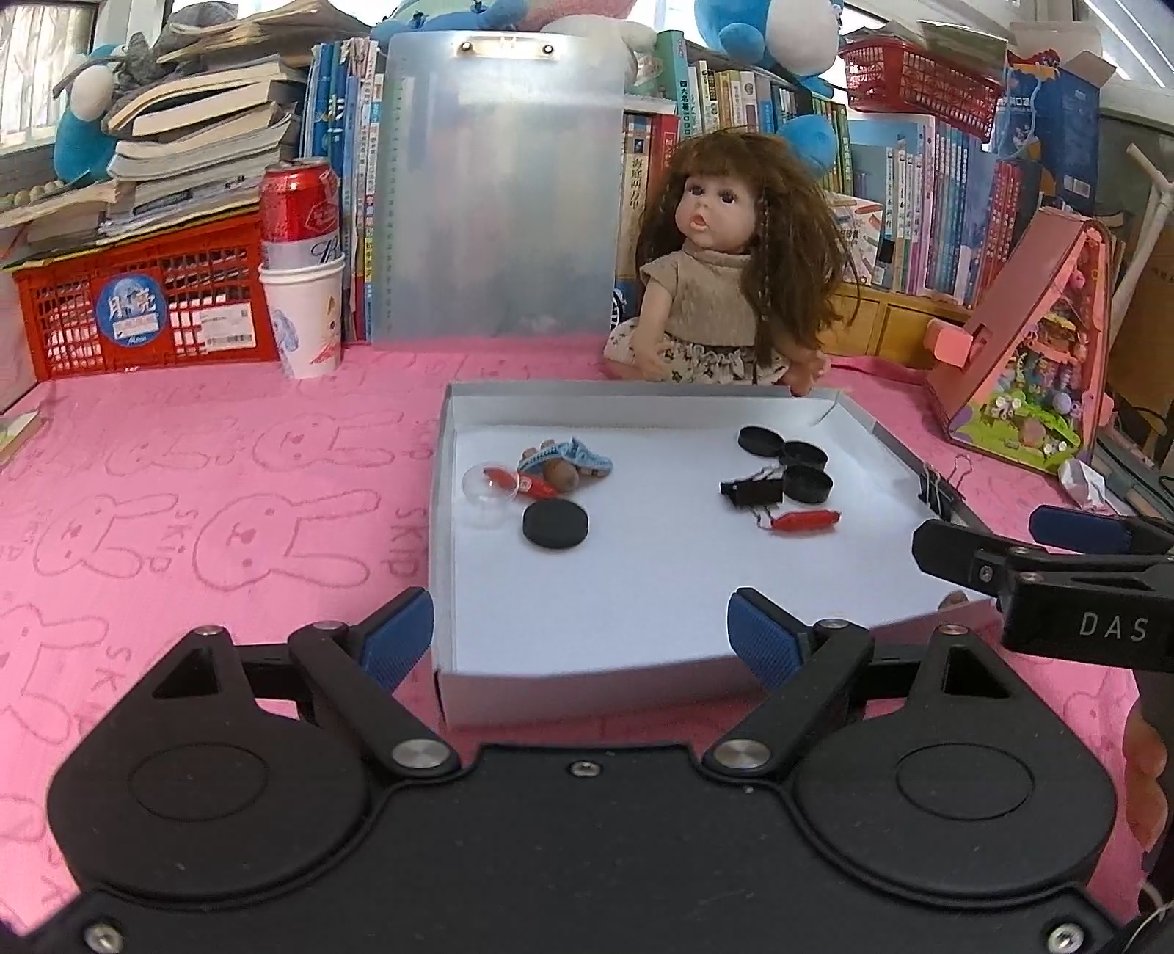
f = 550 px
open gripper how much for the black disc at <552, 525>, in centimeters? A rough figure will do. Roughly 3 cm
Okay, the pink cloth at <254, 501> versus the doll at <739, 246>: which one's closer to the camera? The pink cloth
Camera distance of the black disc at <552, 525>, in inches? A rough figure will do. Roughly 11 in
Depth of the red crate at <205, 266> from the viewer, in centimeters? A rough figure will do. Roughly 40 cm
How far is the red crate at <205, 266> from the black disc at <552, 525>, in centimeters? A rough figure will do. Roughly 42 cm
